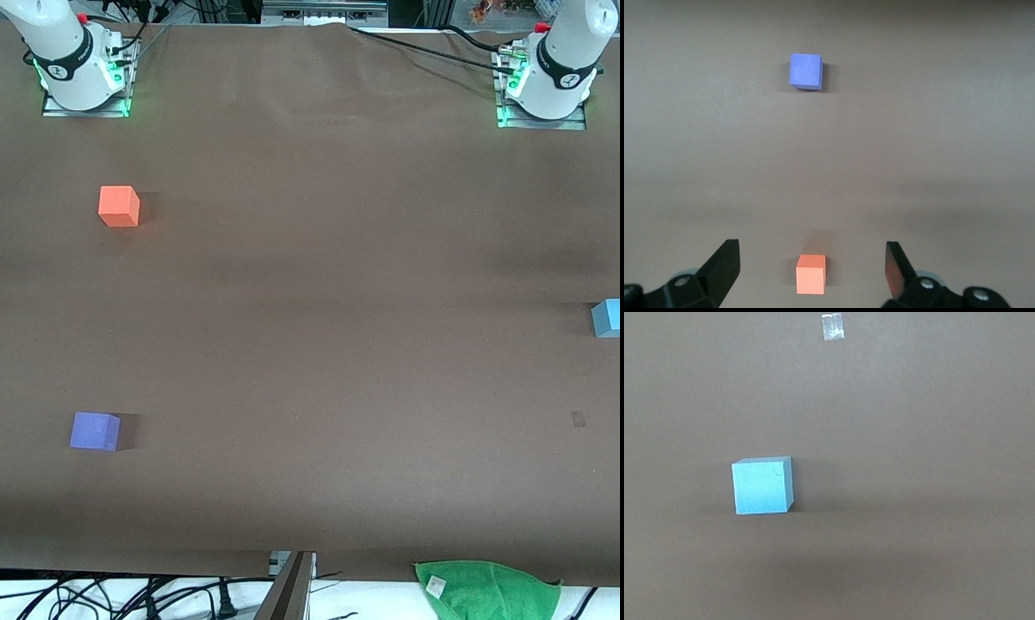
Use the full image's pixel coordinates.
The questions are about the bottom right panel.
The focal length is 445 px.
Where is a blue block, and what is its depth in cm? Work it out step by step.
Position in the image: (761, 486)
Edges: (761, 458), (764, 513)
Apparent span = sqrt((764 - 761)**2 + (513 - 458)**2) = 55 px
Actual span ~ 6.7 cm
Depth = focal length * actual span / apparent span = 445 * 6.7 / 55 = 54.2 cm
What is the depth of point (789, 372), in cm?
55.1
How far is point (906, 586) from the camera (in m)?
0.596
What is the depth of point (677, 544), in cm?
60.0
